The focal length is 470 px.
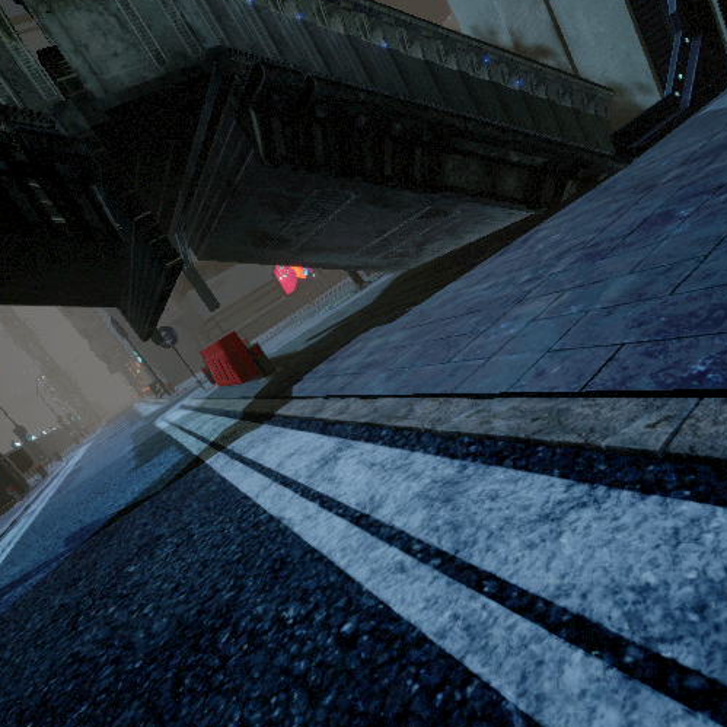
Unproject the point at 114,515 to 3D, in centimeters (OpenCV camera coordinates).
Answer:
(-271, 166, 497)

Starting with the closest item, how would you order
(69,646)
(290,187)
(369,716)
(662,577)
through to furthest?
1. (662,577)
2. (369,716)
3. (69,646)
4. (290,187)

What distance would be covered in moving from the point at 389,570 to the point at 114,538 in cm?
351

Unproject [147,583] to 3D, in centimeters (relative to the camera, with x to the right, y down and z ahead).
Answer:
(-129, 132, 272)

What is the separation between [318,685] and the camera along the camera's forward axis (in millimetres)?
1312

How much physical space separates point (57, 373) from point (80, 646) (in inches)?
3102

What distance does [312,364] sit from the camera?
6179mm

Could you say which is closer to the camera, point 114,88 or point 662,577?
point 662,577

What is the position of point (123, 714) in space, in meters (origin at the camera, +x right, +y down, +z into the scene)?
(-0.91, 1.33, 1.70)

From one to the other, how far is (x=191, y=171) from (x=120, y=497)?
13.8 feet

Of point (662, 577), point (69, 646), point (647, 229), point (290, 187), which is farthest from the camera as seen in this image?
point (290, 187)

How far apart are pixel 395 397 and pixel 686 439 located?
195 centimetres

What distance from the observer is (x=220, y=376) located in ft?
33.1

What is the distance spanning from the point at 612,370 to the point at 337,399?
2.45 meters

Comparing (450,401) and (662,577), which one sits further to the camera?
(450,401)

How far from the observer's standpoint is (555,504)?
1.47 meters

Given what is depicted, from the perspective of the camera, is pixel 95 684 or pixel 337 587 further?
pixel 95 684

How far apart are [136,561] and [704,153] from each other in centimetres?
591

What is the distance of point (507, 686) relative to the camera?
1014mm

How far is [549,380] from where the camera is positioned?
2.10 m

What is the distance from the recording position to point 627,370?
1.82 metres

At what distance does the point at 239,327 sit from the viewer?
76.9 feet

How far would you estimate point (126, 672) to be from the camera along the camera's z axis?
6.42 ft
